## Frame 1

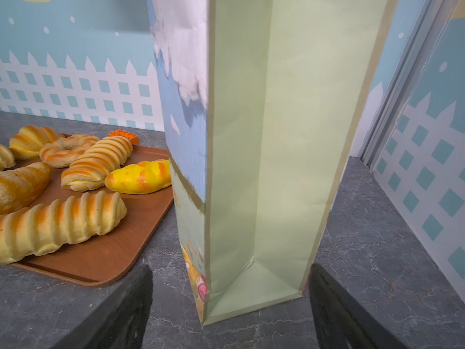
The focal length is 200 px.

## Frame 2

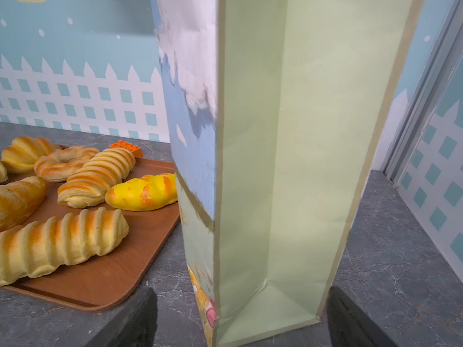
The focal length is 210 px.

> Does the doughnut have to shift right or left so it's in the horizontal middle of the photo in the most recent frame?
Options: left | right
right
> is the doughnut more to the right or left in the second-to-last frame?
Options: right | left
left
